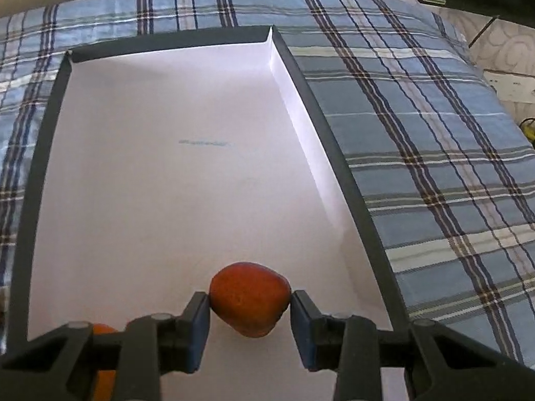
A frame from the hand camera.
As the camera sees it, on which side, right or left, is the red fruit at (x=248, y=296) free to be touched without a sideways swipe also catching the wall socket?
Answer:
left
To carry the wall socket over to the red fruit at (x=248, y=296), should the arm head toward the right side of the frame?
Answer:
no
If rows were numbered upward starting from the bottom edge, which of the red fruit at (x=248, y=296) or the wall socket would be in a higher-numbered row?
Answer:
the wall socket
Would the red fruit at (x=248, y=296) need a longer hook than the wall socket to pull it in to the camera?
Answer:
no
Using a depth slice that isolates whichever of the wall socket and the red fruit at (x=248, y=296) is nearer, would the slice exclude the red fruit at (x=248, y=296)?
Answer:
no
